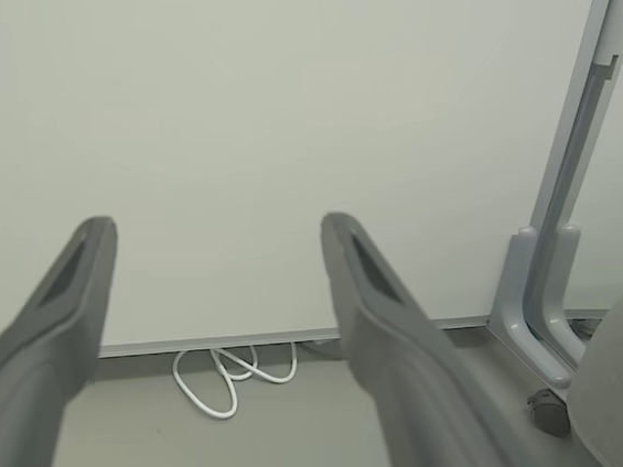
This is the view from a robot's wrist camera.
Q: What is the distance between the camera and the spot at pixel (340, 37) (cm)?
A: approx. 65.2 centimeters
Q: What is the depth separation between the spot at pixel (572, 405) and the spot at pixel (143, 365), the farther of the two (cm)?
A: approx. 14.8 centimeters
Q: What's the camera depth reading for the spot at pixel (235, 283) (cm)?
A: approx. 77.3 centimeters
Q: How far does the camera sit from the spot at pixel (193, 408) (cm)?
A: approx. 78.5 centimeters
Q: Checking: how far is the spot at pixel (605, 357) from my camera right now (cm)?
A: approx. 64.8 centimeters
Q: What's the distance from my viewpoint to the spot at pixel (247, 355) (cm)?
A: approx. 90.0 centimeters
